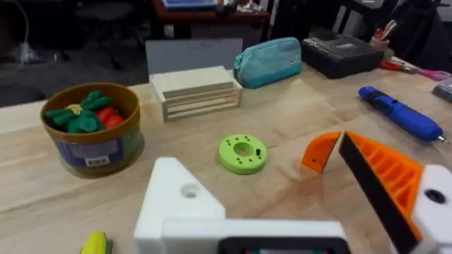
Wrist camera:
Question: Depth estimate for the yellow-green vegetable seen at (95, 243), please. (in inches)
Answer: Maybe 12.1 in.

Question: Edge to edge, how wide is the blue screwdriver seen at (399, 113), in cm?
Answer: I'd estimate 4.8 cm.

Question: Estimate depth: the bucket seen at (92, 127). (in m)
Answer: Approximately 0.372 m.

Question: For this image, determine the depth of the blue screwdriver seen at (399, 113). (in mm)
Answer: Close to 594 mm.

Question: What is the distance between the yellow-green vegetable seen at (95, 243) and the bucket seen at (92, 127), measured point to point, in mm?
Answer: It's about 158 mm.

